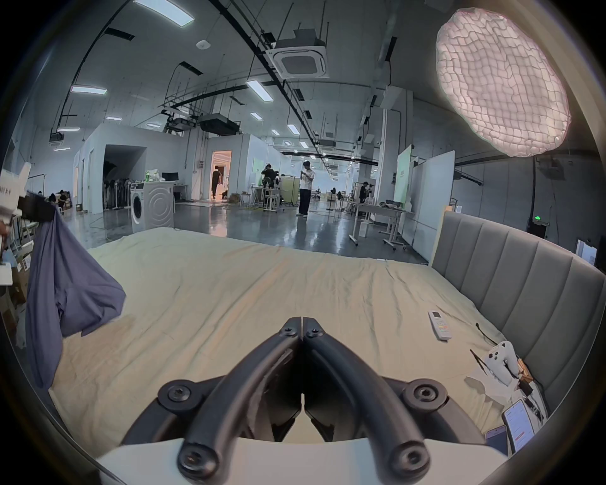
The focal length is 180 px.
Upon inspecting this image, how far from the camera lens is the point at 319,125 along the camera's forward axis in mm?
6862

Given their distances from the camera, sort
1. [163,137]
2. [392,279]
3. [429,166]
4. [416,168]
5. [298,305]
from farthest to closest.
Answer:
[163,137], [416,168], [429,166], [392,279], [298,305]

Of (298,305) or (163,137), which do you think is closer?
(298,305)

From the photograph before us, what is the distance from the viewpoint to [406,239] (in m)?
3.451

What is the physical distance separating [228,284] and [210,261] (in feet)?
0.718

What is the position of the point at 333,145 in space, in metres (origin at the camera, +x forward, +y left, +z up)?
(6.734, -1.275, 4.080)

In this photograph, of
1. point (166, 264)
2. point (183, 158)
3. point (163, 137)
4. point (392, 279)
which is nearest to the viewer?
point (166, 264)

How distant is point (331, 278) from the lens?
0.690m

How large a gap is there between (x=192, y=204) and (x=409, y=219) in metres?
6.750

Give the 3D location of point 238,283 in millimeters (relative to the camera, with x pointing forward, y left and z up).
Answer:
(573, 220, -139)

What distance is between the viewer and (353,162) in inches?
250.91

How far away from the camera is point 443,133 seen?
15.796 ft

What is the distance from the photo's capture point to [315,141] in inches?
265.89

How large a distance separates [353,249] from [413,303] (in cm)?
229.7

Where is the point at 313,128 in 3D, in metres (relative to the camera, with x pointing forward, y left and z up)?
(7.118, -0.483, 5.174)

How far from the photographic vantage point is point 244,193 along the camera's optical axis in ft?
20.540

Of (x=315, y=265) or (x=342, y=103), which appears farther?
(x=342, y=103)

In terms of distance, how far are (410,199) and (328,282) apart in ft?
11.408

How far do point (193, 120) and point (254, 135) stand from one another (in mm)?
2775

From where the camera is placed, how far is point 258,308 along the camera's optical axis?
466mm

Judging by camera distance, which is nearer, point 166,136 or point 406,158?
point 406,158

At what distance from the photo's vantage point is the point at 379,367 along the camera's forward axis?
0.984 feet

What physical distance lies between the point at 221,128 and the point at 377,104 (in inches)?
236.41
